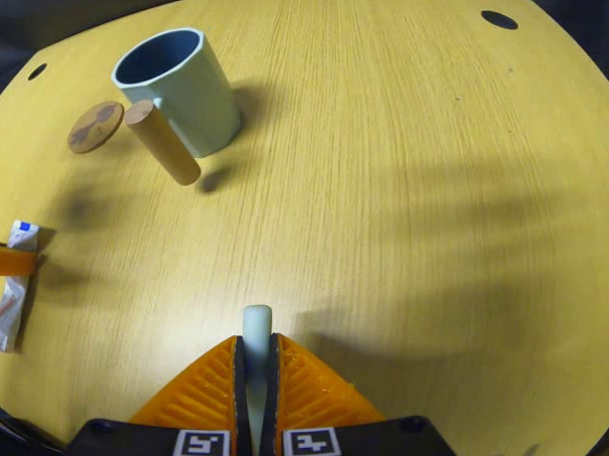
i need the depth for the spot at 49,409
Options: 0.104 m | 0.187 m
0.187 m
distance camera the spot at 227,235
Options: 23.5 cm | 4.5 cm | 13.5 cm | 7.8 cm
23.5 cm
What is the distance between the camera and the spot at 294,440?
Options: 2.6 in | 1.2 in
2.6 in
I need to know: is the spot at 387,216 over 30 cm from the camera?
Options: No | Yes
No
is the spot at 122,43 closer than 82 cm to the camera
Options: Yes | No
Yes
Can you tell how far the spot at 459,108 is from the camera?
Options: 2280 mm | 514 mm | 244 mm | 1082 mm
244 mm
